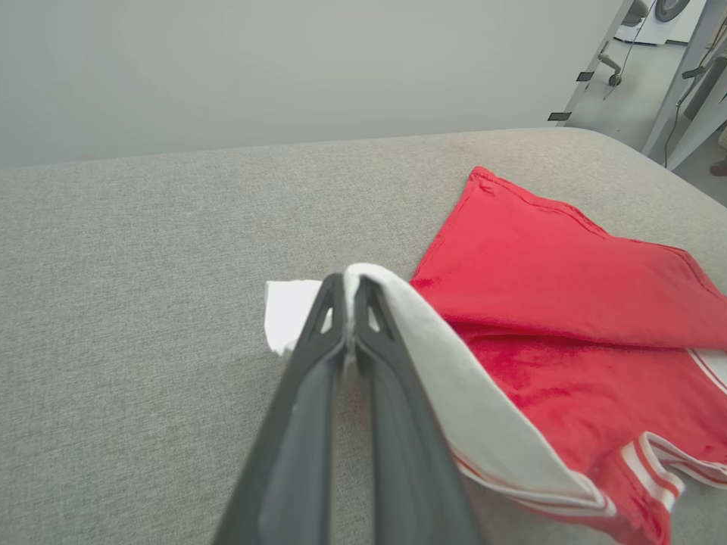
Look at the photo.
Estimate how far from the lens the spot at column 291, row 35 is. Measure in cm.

53.6 centimeters.

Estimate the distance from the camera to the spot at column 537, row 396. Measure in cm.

24.4 centimeters.

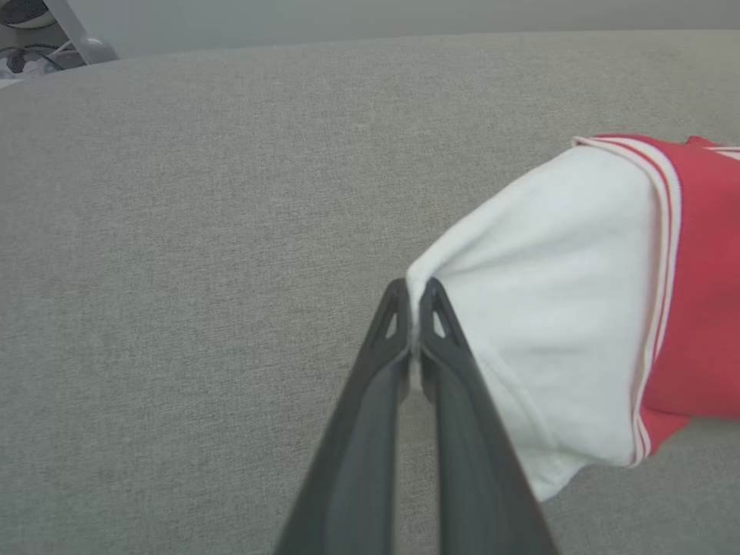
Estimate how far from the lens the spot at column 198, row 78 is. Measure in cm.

32.9 centimeters.

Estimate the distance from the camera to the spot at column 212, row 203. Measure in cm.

26.6 centimeters.

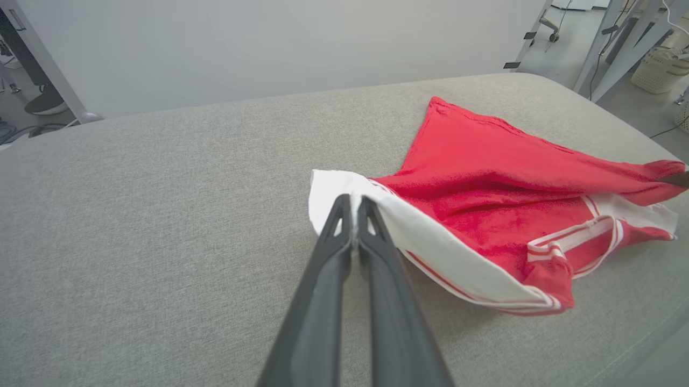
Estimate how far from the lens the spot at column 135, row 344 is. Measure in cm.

18.6 centimeters.

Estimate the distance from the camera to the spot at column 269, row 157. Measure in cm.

31.9 centimeters.

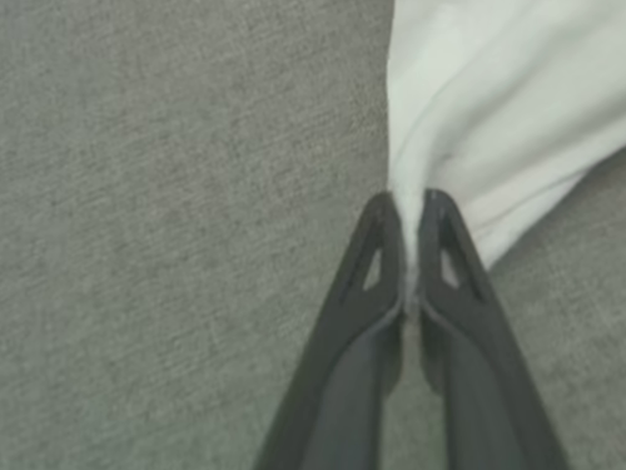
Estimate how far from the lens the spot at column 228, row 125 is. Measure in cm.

15.0 centimeters.

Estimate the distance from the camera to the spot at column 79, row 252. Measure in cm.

14.9 centimeters.

